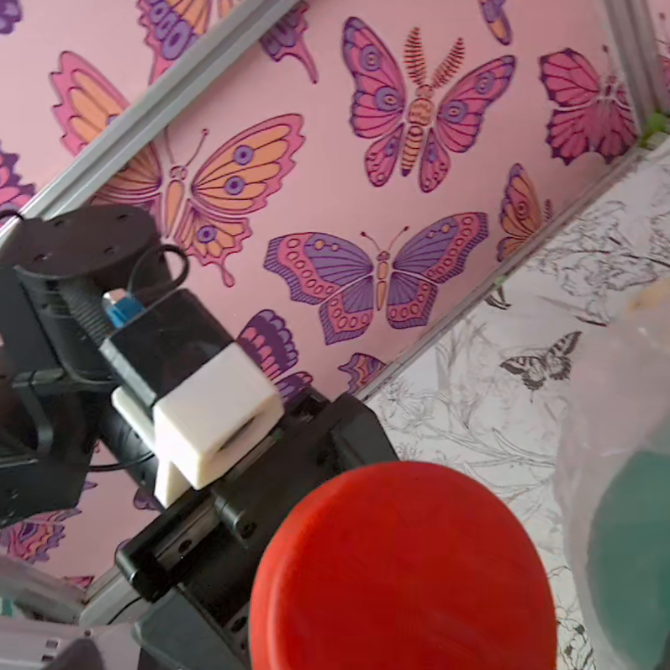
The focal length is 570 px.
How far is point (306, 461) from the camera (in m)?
0.231
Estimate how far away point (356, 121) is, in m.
0.639
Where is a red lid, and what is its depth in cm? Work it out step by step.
Pixel: (403, 617)
Edge pixels: (250, 635), (556, 635)
Size in the image = 556 − 250 = 306 px
Real size ≈ 6.3 cm
Distance = focal length × real size / size in the image = 570 × 6.3 / 306 = 11.7 cm
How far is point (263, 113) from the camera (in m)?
0.601
